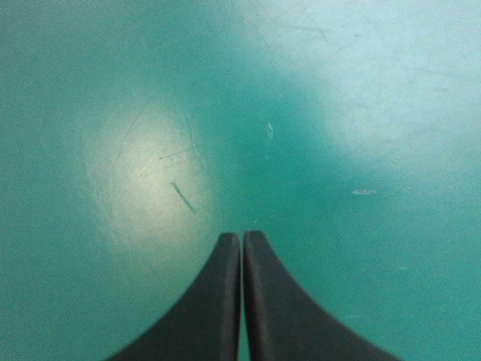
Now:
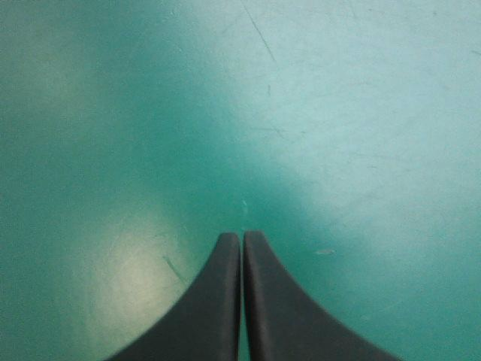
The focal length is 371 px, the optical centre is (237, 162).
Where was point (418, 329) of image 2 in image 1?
[462, 283]
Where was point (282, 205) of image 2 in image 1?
[317, 132]
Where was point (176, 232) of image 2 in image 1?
[185, 155]
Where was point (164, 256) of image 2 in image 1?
[171, 182]
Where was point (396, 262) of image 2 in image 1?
[451, 209]
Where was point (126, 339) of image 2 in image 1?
[130, 264]
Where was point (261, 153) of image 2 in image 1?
[297, 62]
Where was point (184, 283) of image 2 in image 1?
[195, 214]
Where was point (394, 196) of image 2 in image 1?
[466, 129]
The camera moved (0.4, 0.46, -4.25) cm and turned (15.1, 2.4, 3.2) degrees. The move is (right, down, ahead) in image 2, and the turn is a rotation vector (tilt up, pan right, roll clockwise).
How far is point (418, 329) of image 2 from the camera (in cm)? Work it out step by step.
In image 1: (462, 283)
Lens distortion: small
Without the rotation = (462, 283) rotated by (-15.1, -2.4, -3.2) degrees = (478, 385)
Parallax in x = 478 - 418 = 60 px
Pixels from centre = 478 - 237 = 241 px
Depth = (focal length * move right - pixels from centre * move ahead) / parallax = (371 * 0.4 - 241 * (-4.25)) / 60 = (148.4 - (-1024.25)) / 60 = 1172.65 / 60 = 19.5 cm
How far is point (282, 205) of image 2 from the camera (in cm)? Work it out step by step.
In image 1: (317, 132)
Lens distortion: small
Without the rotation = (317, 132) rotated by (-15.1, -2.4, -3.2) degrees = (303, 226)
Parallax in x = 303 - 282 = 21 px
Pixels from centre = 303 - 237 = 66 px
Depth = (focal length * move right - pixels from centre * move ahead) / parallax = (371 * 0.4 - 66 * (-4.25)) / 21 = (148.4 - (-280.5)) / 21 = 428.9 / 21 = 20.4 cm
